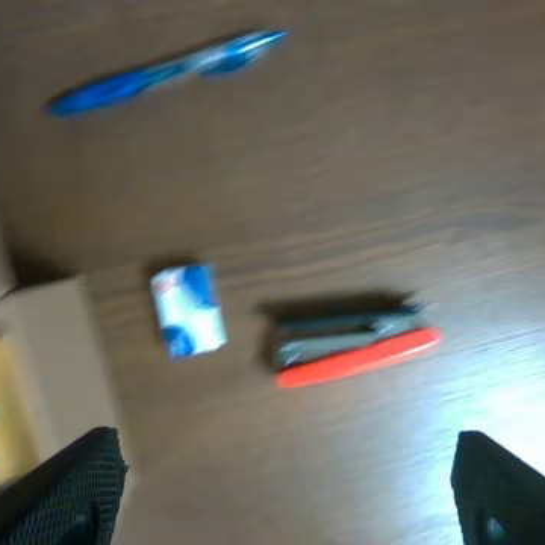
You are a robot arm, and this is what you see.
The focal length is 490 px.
**Question:** which way to nudge the arm for the blue marker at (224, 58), left or right
**Answer:** left

**Question:** Forward distance along the tool axis, fingertips to the blue marker, in centimeters? Leave out the unit.
**Answer:** 25.3

**Question:** Find the gripper-frame vertical offset from the pointing axis to the blue marker. Give it in centimeters.
**Answer:** up by 6.5

